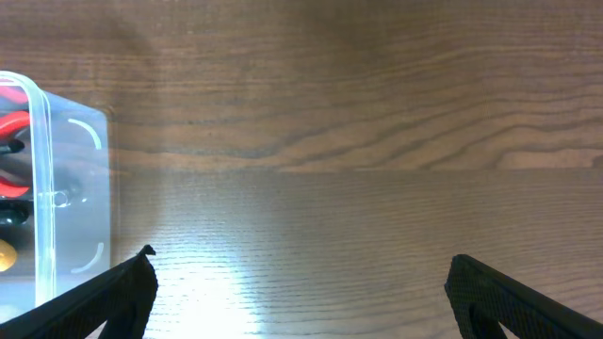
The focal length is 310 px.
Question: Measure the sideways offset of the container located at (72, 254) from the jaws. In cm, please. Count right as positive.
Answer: -21.8

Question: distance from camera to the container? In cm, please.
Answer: 29.0

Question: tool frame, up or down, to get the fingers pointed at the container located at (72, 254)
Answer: down

